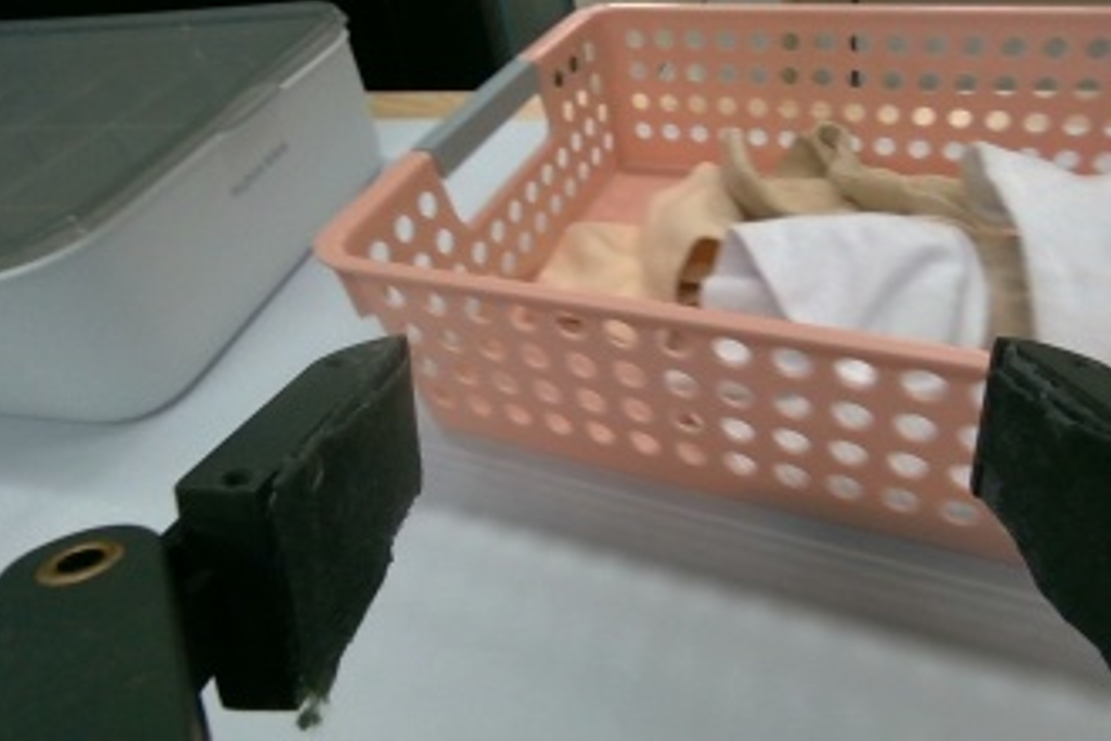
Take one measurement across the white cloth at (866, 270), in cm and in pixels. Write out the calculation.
True size: about 8.7 cm
Edge pixels: (720, 251), (984, 287)
Apparent size = sqrt((984 - 720)^2 + (287 - 251)^2) = 266 px
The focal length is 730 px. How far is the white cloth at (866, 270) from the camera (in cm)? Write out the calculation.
Depth = focal length * true size / apparent size = 730 * 8.7 / 266 = 23.9 cm
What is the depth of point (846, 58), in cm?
31.8
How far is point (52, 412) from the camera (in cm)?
28.9
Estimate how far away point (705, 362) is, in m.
0.19
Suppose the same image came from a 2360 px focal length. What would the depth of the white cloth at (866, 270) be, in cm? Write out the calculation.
Depth = focal length * true size / apparent size = 2360 * 8.7 / 266 = 77.2 cm
